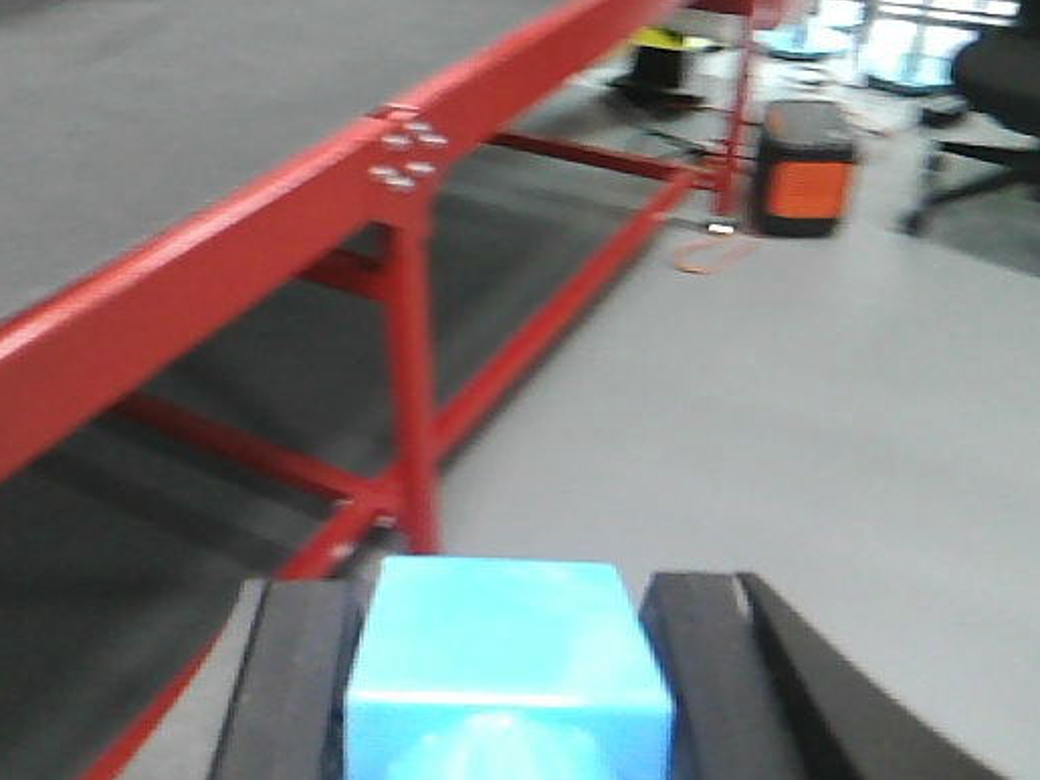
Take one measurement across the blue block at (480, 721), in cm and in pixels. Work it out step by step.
Real size ~ 3.1 cm
Endpoints: (346, 712), (669, 734)
Size in pixels = sqrt((669 - 346)**2 + (734 - 712)**2) = 324 px
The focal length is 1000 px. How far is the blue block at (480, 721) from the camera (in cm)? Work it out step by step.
Depth = focal length * real size / size in pixels = 1000 * 3.1 / 324 = 9.6 cm
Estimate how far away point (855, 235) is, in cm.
245.4
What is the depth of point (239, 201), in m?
0.94
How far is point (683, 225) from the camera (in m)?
2.52
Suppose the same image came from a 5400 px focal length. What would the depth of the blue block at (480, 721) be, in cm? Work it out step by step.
Depth = focal length * real size / size in pixels = 5400 * 3.1 / 324 = 51.7 cm
